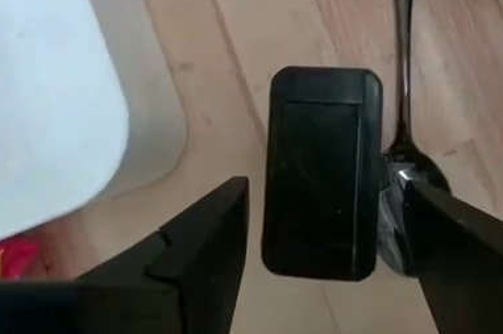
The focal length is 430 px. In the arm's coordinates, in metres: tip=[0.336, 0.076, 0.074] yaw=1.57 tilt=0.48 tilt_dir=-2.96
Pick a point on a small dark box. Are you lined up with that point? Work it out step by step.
Small dark box: at (320, 170)
Going straight down, the gripper lands at: (329, 194)
Offset right in the image ≈ -0.002 m
Offset up in the image ≈ 0.007 m
Image right, in the arm's axes = (cos(yaw), sin(yaw)) = (cos(1.57), sin(1.57)) = (0.001, 1.000)
Image up, in the arm's axes = (-sin(yaw), cos(yaw)) = (-1.000, 0.001)
Move = offset right * image right + offset up * image up = -0.002 * (0.001, 1.000) + 0.007 * (-1.000, 0.001) = (-0.007, -0.002) m
Target = tip + move = (0.336, 0.076) + (-0.007, -0.002) = (0.329, 0.074) m
Length of the move = sqrt((-0.007)^2 + (-0.002)^2) = 0.007 m
Lined up (within 0.02 m)? 0.007 < 0.02, so yes
